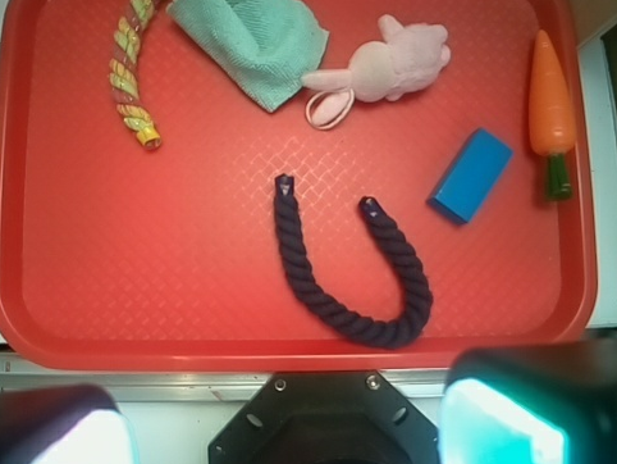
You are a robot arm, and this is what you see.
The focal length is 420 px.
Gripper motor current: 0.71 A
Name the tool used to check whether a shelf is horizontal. A spirit level
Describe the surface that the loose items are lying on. They are lying on a red plastic tray with a textured surface and rounded corners.
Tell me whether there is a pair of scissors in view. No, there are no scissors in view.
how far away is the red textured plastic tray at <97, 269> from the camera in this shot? Approximately 27.9 centimetres
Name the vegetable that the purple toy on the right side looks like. The vegetable-shaped toy on the right is orange rather than purple, and it looks like a carrot.
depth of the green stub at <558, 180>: Approximately 27.9 centimetres
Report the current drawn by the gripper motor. 0.71 A
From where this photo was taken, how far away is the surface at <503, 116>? Approximately 30.8 centimetres
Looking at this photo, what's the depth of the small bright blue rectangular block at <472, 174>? Approximately 28.4 centimetres
